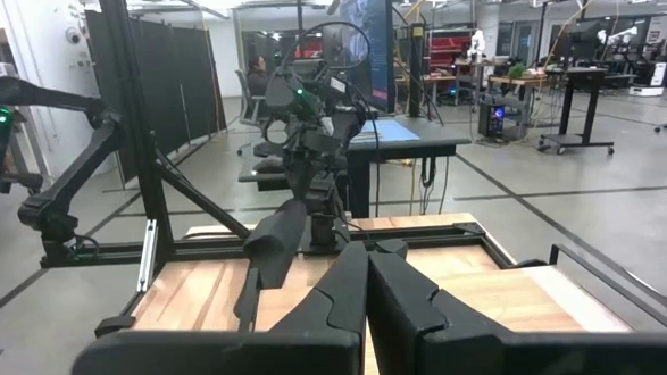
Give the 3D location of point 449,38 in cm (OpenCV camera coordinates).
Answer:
(159.8, -206.2, 511.9)

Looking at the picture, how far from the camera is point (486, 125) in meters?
4.900

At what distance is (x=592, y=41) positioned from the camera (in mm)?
4172

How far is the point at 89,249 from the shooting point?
864 mm

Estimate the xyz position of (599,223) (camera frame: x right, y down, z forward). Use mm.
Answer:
(2014, 272, 2792)

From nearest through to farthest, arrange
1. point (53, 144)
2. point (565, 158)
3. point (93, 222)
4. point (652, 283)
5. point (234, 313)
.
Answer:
point (234, 313) < point (652, 283) < point (93, 222) < point (53, 144) < point (565, 158)

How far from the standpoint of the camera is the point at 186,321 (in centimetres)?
64.3

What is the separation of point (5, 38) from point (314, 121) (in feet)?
13.268

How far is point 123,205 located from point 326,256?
3.310m

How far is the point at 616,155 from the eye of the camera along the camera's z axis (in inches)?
169.88

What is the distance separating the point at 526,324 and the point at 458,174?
3.474 m

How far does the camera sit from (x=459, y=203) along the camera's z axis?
3.202 m

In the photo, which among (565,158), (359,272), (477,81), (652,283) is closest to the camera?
(359,272)

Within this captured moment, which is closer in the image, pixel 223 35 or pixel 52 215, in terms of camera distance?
pixel 52 215

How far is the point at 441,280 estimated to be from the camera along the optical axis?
731 mm

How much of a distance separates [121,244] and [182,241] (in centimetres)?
14.4

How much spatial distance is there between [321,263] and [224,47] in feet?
14.541

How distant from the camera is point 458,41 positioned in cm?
510.8

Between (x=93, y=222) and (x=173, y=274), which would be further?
(x=93, y=222)

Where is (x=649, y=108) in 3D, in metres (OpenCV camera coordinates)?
(4.595, -1.148, 5.389)

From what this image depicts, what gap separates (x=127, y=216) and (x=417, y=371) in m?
3.649

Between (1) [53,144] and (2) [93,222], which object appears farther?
(1) [53,144]

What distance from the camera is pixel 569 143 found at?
171.65 inches
